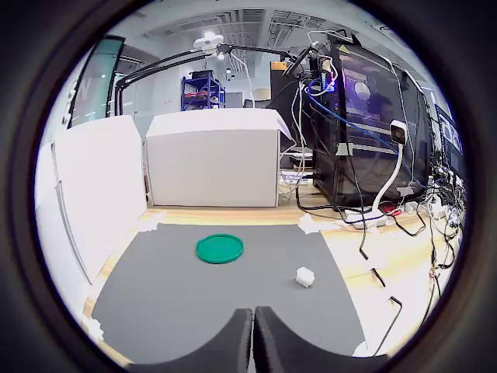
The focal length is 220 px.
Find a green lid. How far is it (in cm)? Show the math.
Pixel: (216, 249)
Opposite edges: (196, 248), (243, 248)
Apparent span = 243 - 196 = 47 px
Physical span ~ 8.3 cm
Depth = focal length * physical span / apparent span = 220 * 8.3 / 47 = 38.9 cm
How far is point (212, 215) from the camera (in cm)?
50.6
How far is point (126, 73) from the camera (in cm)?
263.0
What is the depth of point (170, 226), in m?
0.45
